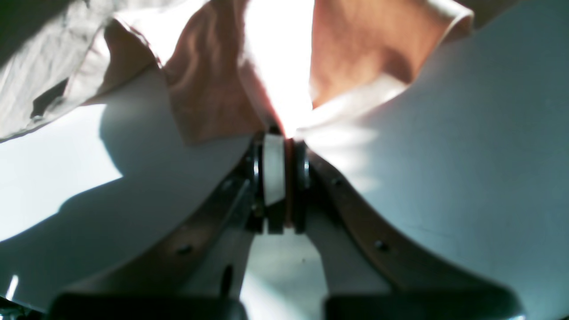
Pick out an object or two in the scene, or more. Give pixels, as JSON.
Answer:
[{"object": "T-shirt", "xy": [213, 89]}]

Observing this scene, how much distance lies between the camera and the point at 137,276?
1.97 inches

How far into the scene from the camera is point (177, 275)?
5.0 cm

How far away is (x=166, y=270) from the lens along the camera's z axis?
5.2 centimetres
